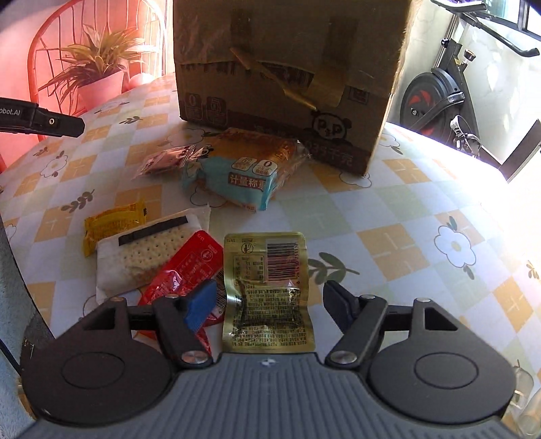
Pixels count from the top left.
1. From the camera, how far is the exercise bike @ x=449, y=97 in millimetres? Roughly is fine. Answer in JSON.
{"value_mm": 748}
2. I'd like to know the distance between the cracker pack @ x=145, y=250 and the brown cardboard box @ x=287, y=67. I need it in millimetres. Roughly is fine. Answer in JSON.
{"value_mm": 219}
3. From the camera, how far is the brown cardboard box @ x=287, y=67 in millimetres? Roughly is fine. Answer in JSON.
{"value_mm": 226}
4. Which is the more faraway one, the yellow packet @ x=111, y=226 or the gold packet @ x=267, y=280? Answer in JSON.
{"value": "yellow packet"}
